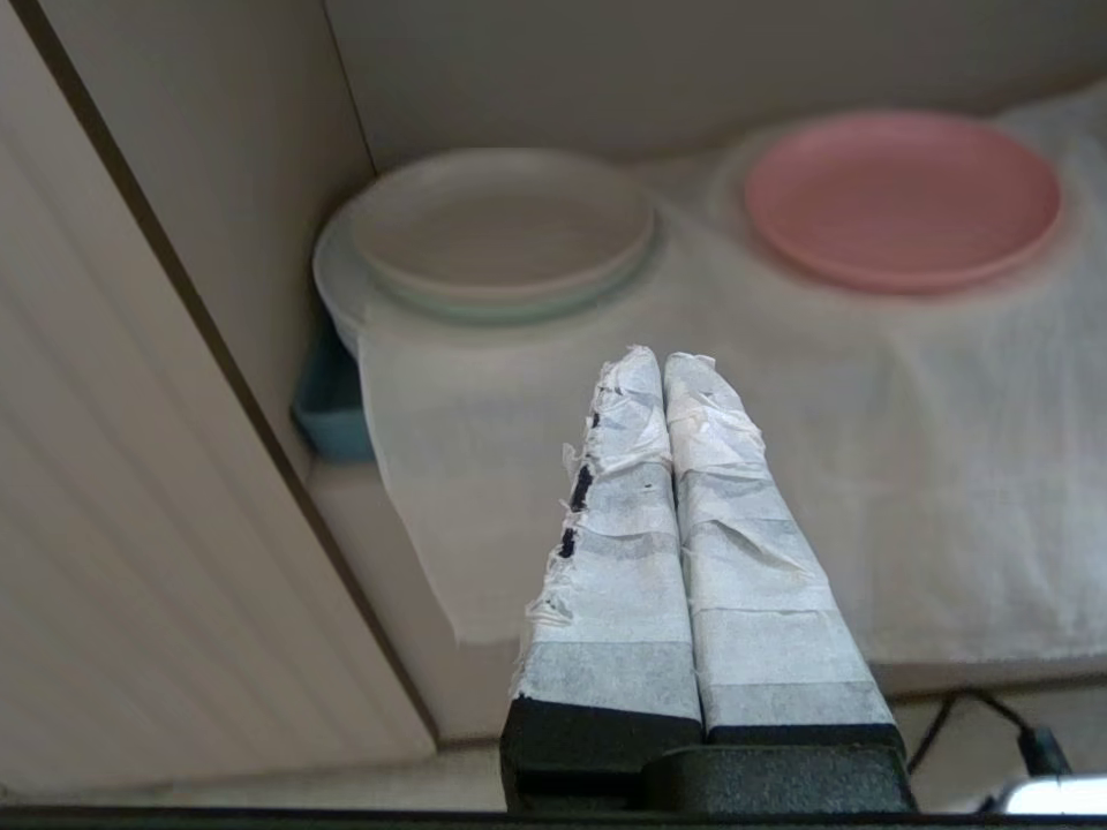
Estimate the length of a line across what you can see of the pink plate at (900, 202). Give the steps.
True size ≈ 19.5 cm
Edges: (746, 202), (1060, 202)
Size in pixels = 1060 - 746 = 314 px
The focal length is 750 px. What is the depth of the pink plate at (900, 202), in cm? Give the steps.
Distance from the camera = focal length * true size / size in pixels = 750 * 19.5 / 314 = 46.6 cm
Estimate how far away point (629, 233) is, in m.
0.49
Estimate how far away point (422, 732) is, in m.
0.63
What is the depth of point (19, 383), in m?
0.35
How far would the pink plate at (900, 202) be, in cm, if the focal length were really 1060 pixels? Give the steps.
Distance from the camera = focal length * true size / size in pixels = 1060 * 19.5 / 314 = 65.8 cm
